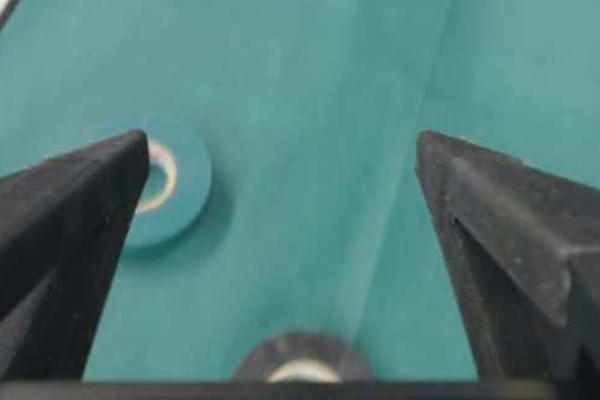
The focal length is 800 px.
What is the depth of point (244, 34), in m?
0.428
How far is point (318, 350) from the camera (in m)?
0.340
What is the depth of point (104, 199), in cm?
12.8
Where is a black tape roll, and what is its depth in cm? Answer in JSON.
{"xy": [291, 356], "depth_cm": 33.8}
